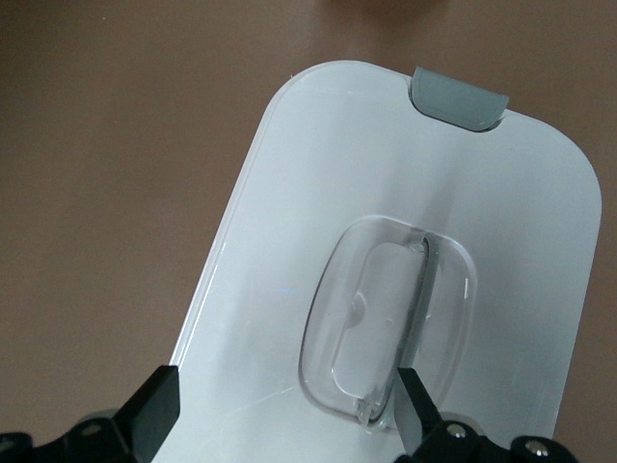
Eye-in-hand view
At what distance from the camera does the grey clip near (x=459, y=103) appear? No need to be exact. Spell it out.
Twenty-five centimetres.

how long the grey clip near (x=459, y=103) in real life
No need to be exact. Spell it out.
Seven centimetres.

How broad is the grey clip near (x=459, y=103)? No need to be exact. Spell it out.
Three centimetres.

